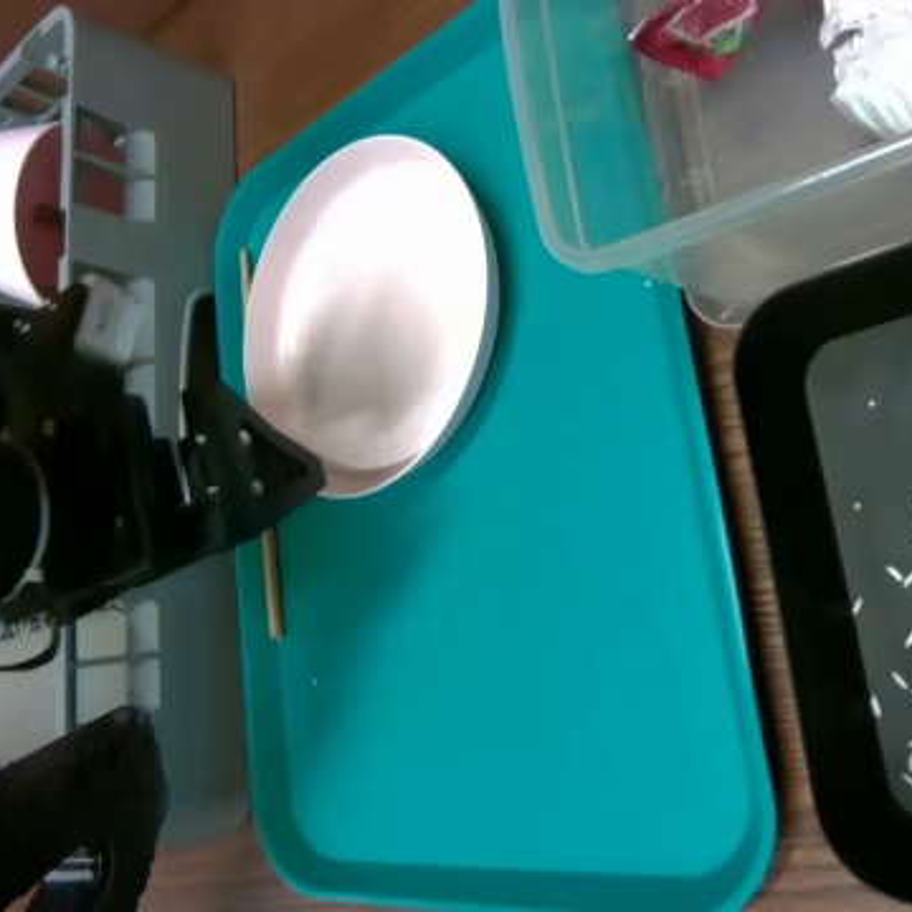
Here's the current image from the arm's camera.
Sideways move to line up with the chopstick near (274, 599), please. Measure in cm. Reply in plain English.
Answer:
I need to move sideways to line up with the chopstick near (274, 599), and the move is 16 cm to the left.
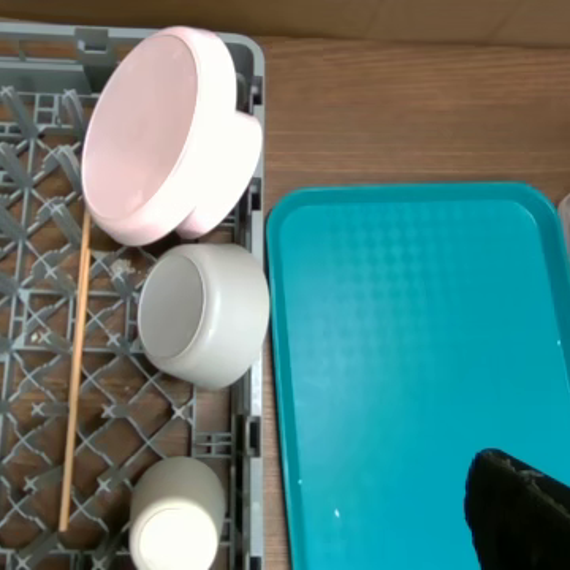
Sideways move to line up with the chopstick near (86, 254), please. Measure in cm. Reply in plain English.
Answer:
I need to move sideways to line up with the chopstick near (86, 254), and the move is 13 cm to the left.
